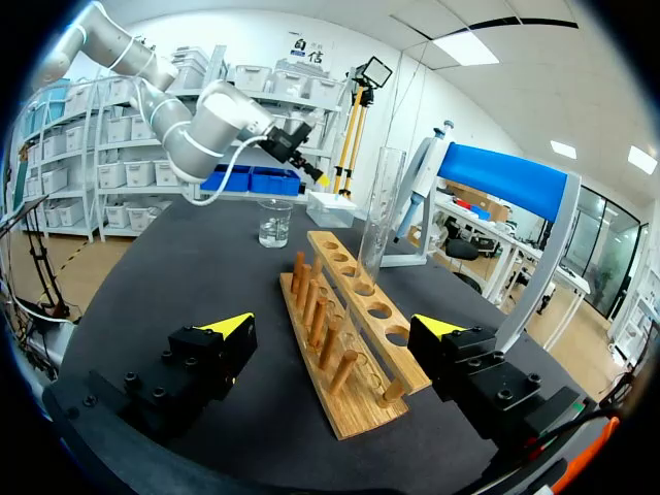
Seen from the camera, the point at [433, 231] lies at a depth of 2768 millimeters.
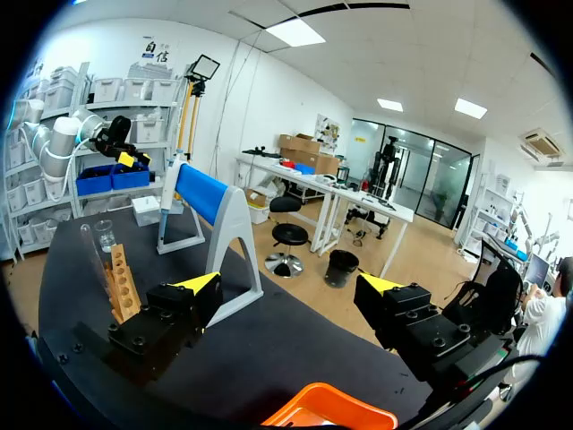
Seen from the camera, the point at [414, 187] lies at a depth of 4587 millimeters.
